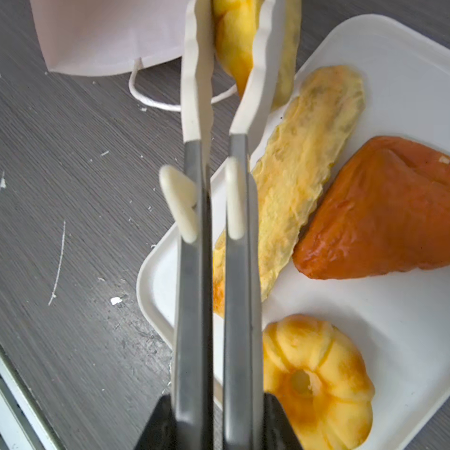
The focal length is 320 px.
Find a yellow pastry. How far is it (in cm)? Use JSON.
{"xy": [292, 171], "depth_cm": 23.4}
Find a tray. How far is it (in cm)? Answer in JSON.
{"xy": [424, 322], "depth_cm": 22.4}
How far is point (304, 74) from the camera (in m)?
0.27
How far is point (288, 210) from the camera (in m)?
0.23
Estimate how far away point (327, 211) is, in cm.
22.6
